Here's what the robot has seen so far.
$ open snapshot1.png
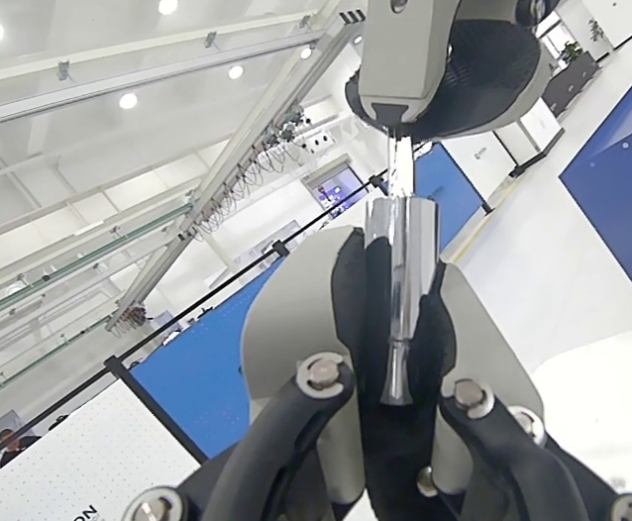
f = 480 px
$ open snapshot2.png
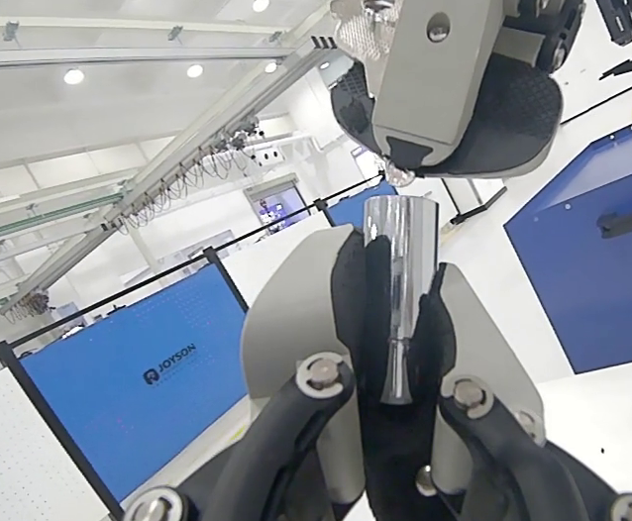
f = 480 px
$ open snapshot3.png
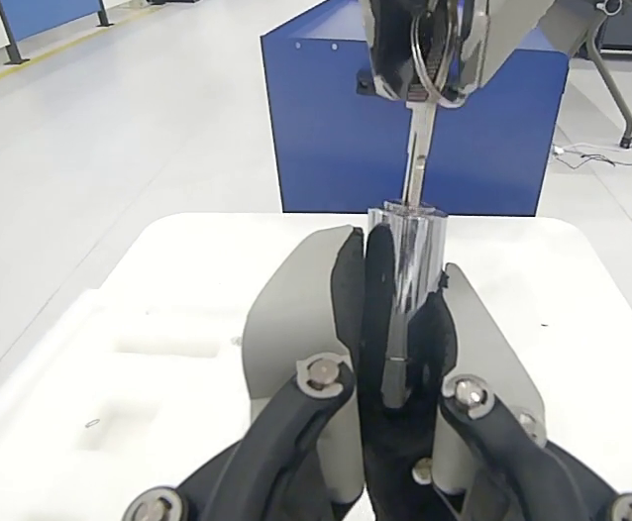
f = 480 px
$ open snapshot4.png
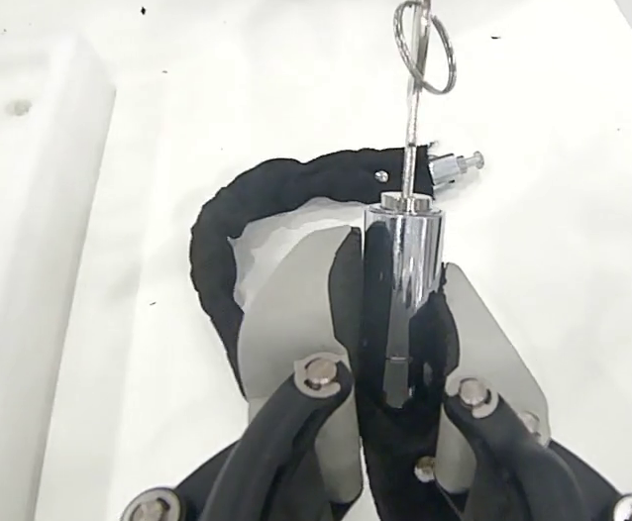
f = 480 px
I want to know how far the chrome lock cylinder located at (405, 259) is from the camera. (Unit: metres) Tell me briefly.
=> Around 0.11m.
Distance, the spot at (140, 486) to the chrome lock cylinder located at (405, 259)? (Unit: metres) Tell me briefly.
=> Straight line: 0.17m.
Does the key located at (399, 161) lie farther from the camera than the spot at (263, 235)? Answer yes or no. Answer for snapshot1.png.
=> no
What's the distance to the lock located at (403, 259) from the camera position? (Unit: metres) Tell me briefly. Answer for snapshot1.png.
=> About 0.12m.
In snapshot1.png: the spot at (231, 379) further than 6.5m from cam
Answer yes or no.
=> no
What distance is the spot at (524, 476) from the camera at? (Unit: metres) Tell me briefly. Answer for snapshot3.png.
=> About 0.07m from the camera.
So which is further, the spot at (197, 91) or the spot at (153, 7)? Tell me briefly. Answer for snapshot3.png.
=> The spot at (153, 7).
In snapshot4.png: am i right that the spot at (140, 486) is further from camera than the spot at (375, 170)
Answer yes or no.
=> no
